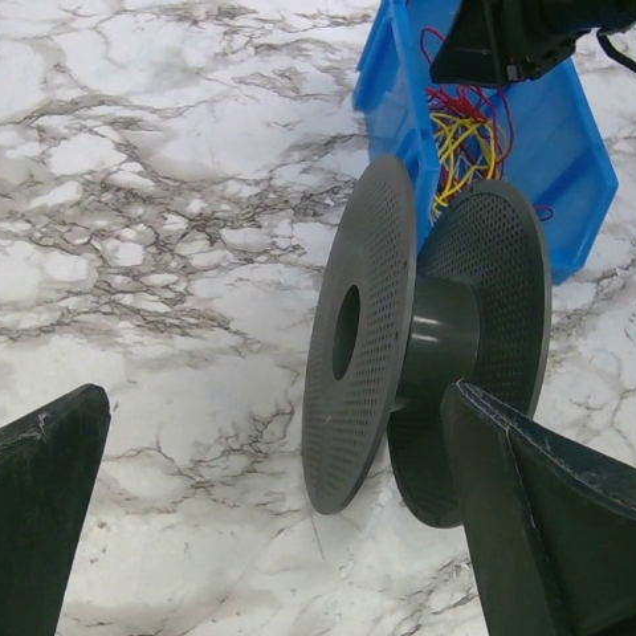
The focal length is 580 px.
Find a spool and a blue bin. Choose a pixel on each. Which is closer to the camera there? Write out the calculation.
Spool: pixel (431, 321), depth: about 29.9 cm
Blue bin: pixel (559, 166), depth: about 45.9 cm
Depths: 29.9 < 45.9
Closer: spool
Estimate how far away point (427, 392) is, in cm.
30.8
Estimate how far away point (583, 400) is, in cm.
46.4
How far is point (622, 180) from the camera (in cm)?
58.6
